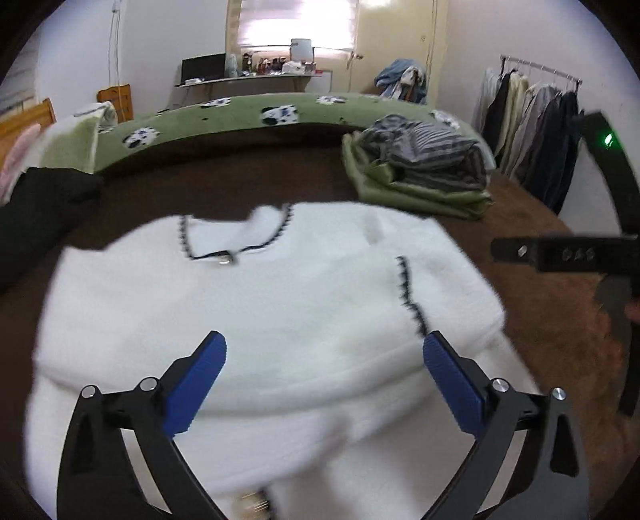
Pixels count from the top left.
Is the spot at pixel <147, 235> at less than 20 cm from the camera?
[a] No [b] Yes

a

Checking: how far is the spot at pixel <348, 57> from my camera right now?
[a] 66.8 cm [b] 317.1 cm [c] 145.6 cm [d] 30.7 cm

c

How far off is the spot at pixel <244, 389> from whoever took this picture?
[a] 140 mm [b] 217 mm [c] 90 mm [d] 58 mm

a

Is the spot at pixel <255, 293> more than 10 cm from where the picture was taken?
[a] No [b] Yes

b

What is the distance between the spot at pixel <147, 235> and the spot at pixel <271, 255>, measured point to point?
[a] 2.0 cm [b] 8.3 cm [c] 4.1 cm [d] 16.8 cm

d

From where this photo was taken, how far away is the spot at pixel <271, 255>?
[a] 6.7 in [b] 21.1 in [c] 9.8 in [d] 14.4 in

c

